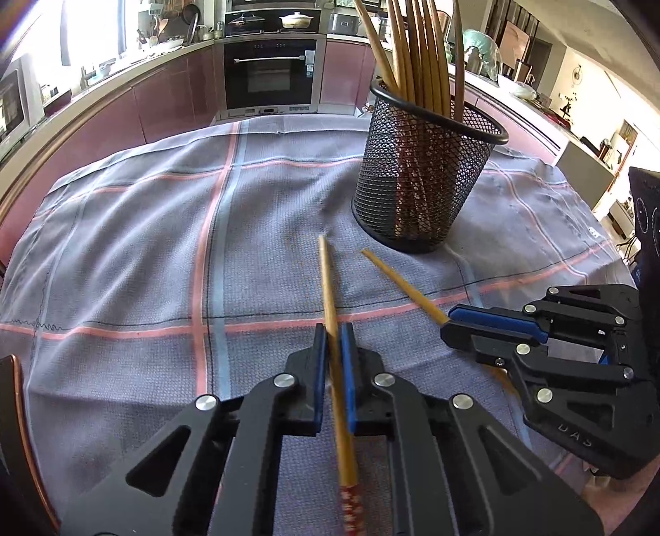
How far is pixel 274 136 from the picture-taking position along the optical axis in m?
0.239

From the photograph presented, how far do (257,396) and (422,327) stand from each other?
0.101 metres

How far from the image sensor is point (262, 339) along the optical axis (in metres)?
0.122

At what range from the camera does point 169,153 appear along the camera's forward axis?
8.13 inches

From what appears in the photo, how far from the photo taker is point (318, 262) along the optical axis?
0.508 feet

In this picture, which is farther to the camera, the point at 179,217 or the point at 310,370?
the point at 179,217

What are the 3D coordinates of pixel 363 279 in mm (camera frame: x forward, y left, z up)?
(152, -19, -8)

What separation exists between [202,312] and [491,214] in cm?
25.7

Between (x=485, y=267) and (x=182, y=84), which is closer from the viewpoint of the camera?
(x=485, y=267)

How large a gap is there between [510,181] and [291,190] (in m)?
0.280

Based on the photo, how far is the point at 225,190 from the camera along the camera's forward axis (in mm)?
179

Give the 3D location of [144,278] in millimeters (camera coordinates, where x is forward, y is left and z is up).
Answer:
(128, 118, -8)

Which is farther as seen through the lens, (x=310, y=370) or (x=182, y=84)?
(x=182, y=84)

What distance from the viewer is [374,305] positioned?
14.2 centimetres

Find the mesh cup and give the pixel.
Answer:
(425,173)

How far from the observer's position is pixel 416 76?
0.437 feet

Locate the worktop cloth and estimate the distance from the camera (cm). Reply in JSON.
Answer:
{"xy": [144, 248], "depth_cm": 13.9}

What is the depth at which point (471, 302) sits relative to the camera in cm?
15.1

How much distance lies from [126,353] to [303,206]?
15.4cm
